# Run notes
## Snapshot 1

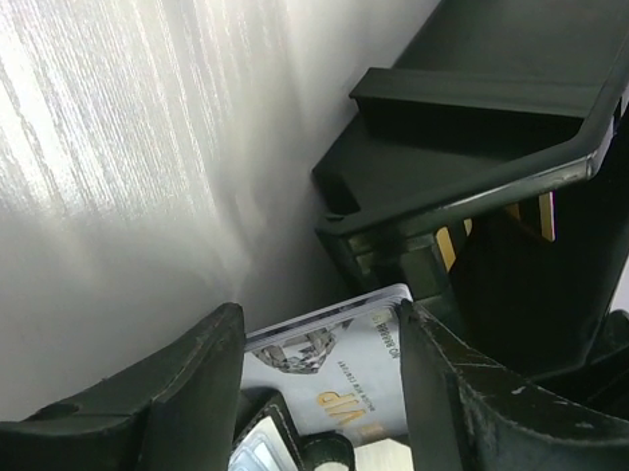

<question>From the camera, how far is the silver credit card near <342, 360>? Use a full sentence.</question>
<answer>The image puts the silver credit card near <342, 360> at a depth of 162 millimetres.</answer>
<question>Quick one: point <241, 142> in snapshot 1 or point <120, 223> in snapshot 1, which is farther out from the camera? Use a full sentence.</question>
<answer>Checking point <120, 223> in snapshot 1 against point <241, 142> in snapshot 1, the farther from the camera turns out to be point <241, 142> in snapshot 1.</answer>
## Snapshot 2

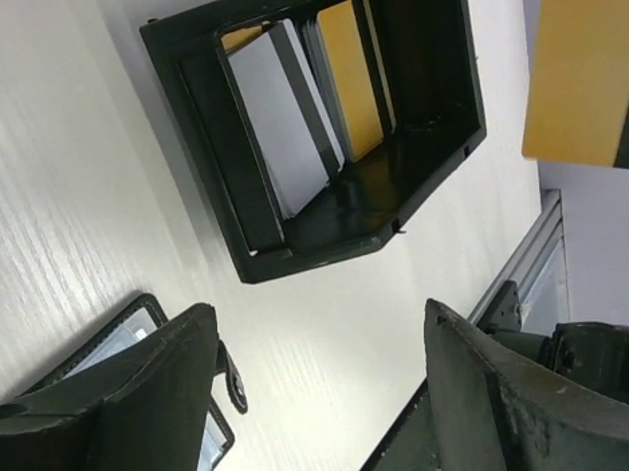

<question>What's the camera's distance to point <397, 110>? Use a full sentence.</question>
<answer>The distance between the lens and point <397, 110> is 355 millimetres.</answer>
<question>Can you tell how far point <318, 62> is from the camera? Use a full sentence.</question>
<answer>Seen from the camera, point <318, 62> lies at a depth of 291 millimetres.</answer>
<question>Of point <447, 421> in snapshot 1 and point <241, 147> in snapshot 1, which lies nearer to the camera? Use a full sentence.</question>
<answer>Comparing how far point <447, 421> in snapshot 1 and point <241, 147> in snapshot 1 are from the camera, the nearer is point <447, 421> in snapshot 1.</answer>
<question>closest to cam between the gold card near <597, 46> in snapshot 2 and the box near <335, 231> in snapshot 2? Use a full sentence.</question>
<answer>In the comparison between the gold card near <597, 46> in snapshot 2 and the box near <335, 231> in snapshot 2, the closer to the camera is the gold card.</answer>
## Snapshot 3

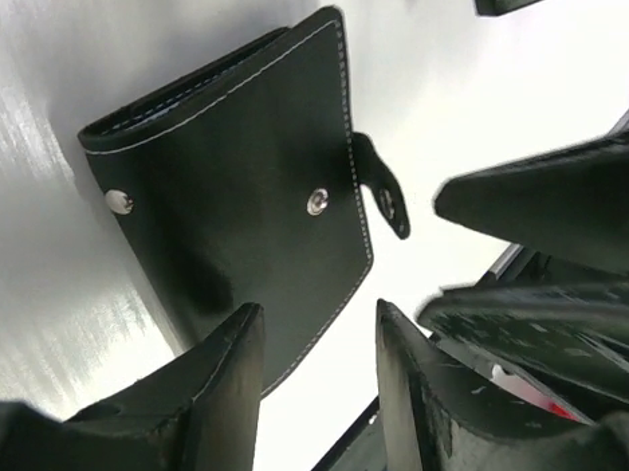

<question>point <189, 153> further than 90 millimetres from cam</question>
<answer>Yes.</answer>
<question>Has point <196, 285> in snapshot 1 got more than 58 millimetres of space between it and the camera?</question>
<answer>Yes.</answer>
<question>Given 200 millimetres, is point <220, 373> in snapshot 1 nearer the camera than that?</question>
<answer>Yes.</answer>
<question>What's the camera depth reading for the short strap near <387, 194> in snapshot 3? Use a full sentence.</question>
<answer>The distance between the lens and the short strap near <387, 194> in snapshot 3 is 163 millimetres.</answer>
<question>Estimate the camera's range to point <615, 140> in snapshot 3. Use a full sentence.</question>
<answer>As far as I can tell, point <615, 140> in snapshot 3 is 130 millimetres from the camera.</answer>
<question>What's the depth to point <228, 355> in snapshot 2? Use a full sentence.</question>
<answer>The camera is separated from point <228, 355> in snapshot 2 by 271 millimetres.</answer>
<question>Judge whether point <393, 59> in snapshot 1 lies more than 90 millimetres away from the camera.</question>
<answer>Yes.</answer>
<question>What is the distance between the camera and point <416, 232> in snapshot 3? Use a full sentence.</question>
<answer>The distance between the lens and point <416, 232> in snapshot 3 is 263 millimetres.</answer>
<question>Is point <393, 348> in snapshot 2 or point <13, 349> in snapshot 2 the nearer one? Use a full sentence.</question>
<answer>For point <393, 348> in snapshot 2 versus point <13, 349> in snapshot 2, closer to the camera is point <13, 349> in snapshot 2.</answer>
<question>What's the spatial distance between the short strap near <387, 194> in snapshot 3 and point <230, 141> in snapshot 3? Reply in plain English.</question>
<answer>Straight-line distance, the short strap near <387, 194> in snapshot 3 to point <230, 141> in snapshot 3: 56 millimetres.</answer>
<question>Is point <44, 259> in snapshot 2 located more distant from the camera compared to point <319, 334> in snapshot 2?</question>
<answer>No.</answer>
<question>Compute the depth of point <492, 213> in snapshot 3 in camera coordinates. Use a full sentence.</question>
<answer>The distance between the lens and point <492, 213> in snapshot 3 is 149 millimetres.</answer>
